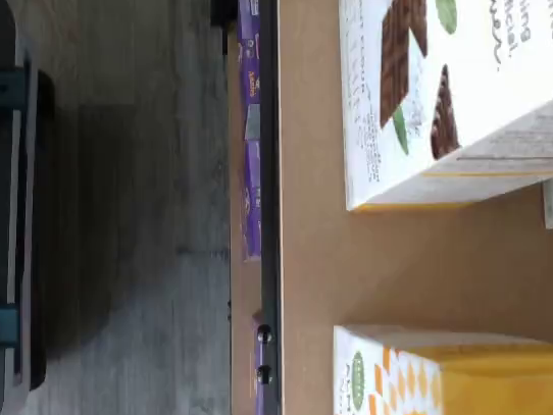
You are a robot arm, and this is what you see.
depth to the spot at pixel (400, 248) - 27.6cm
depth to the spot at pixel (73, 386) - 93.9cm
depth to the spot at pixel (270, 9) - 30.4cm
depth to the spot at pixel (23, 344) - 66.9cm
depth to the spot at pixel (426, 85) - 16.5cm
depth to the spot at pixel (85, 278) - 96.2cm
